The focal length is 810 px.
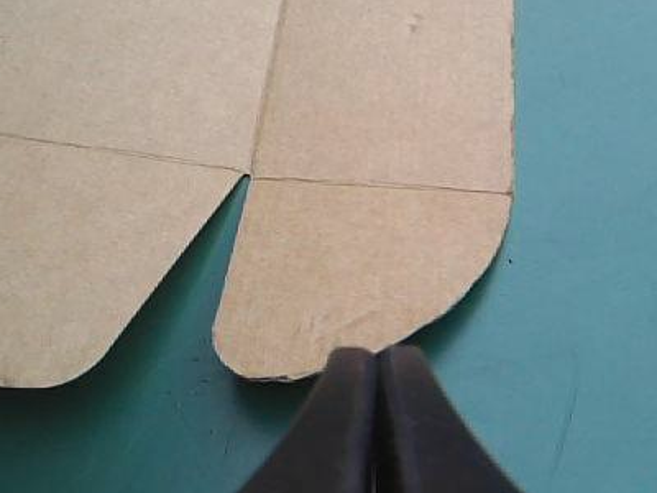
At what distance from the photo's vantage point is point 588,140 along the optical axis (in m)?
0.285

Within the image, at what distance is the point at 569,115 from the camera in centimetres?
29.1

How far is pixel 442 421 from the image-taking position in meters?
0.096

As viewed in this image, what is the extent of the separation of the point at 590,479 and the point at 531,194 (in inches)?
3.72

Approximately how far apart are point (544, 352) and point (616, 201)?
6.1 cm

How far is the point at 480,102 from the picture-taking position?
0.304 meters

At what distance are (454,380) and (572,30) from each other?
15.0 cm

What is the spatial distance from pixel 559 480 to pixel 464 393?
0.118ft

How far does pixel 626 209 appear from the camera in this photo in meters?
0.271

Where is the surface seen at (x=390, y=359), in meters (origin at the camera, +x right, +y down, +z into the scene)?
(0.009, 0.016, 0.114)

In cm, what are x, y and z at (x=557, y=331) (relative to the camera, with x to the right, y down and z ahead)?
(7.2, 2.7, 25.5)

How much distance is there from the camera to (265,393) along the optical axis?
10.28 inches

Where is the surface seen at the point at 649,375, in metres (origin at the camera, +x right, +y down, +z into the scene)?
(0.097, 0.039, 0.246)

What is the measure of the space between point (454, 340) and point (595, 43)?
0.441 feet

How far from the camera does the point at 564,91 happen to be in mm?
296

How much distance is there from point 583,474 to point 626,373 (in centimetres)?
3.4

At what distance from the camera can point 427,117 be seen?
0.995ft

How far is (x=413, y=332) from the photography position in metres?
0.259
